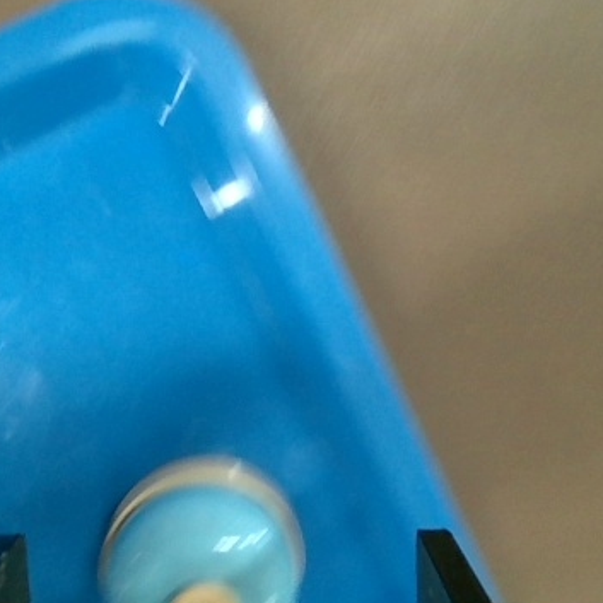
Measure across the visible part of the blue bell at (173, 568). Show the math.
True span: about 6.5 cm
Edges: (98, 568), (304, 568)
Span in pixels = 304 - 98 = 206 px
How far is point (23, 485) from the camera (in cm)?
21.8
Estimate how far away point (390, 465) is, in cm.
19.7
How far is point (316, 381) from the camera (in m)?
0.216
